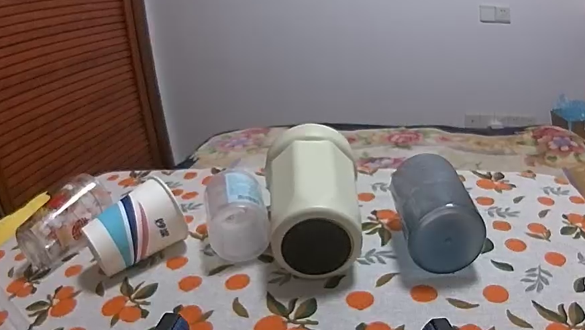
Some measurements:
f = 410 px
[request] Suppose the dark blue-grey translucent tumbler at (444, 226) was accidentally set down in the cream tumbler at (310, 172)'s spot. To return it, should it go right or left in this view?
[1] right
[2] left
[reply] 1
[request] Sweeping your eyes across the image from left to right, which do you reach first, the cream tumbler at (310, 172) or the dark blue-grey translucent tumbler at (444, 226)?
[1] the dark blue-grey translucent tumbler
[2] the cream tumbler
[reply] 2
